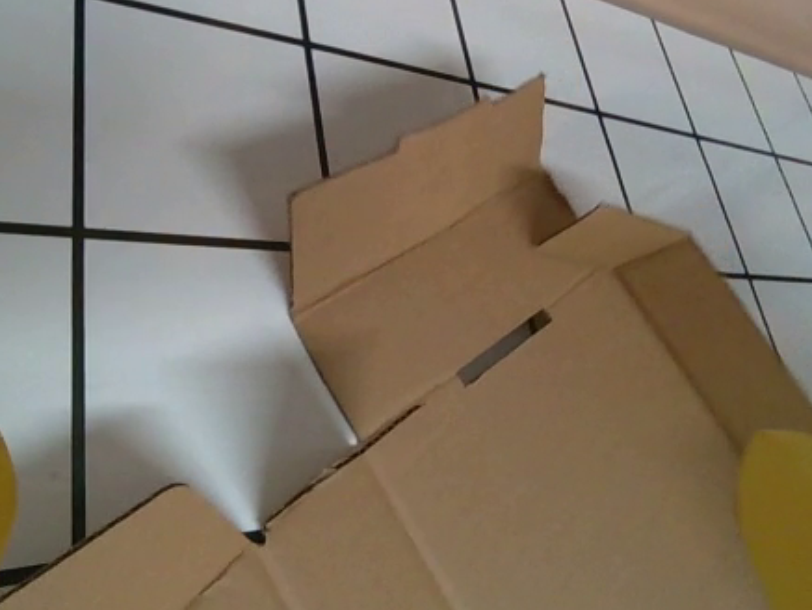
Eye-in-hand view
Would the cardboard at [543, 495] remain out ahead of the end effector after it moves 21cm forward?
nope

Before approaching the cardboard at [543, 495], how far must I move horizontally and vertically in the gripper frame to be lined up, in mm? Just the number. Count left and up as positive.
(-70, -166)

